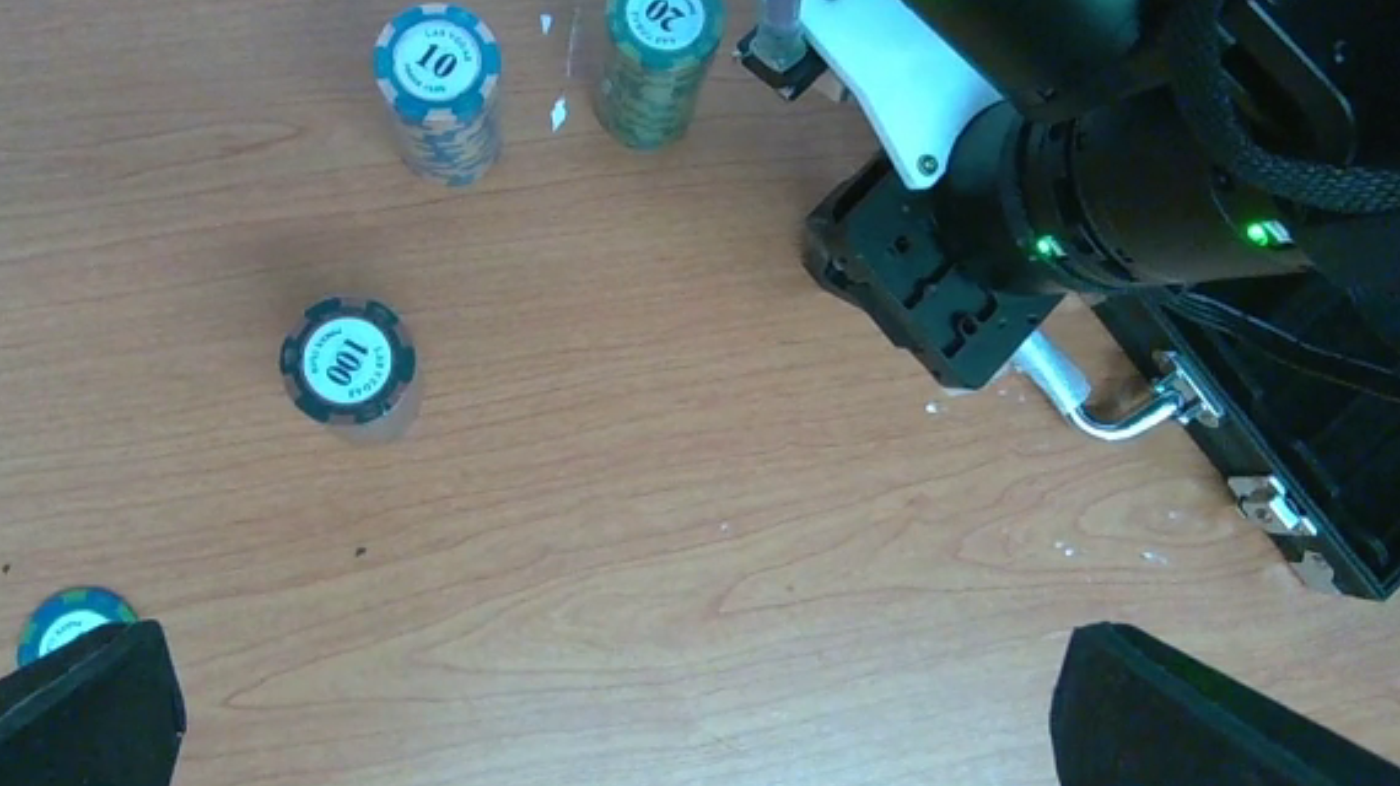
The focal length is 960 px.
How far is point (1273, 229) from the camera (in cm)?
18.0
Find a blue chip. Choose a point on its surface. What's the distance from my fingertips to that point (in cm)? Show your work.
Where the fingertips would meet: pixel (617, 683), depth ≈ 9.5 cm
Blue chip: pixel (82, 607), depth ≈ 32.4 cm
Forward = object depth - fingertip depth = 32.4 - 9.5 = 22.9 cm
Right of the fingertips ≈ -18.0 cm
Down from the fingertips ≈ 5.8 cm
Straight-line distance = √(forward² + right² + down²) = √(22.9² + (-18.0)² + 5.8²) = 29.7 cm
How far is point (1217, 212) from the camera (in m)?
0.19
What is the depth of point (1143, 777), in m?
0.08
